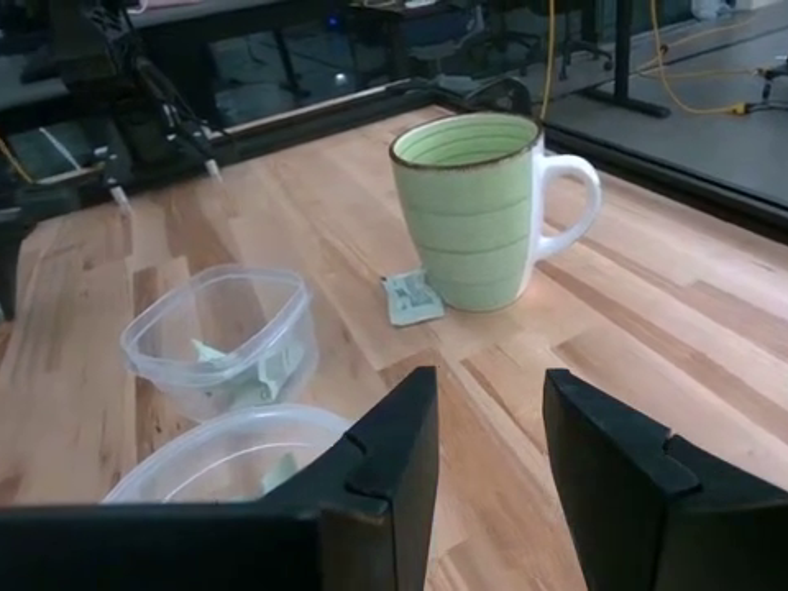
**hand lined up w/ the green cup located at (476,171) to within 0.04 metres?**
Yes

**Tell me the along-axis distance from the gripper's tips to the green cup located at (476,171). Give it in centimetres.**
Approximately 18.0 centimetres

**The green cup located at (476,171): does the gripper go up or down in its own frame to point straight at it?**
Up

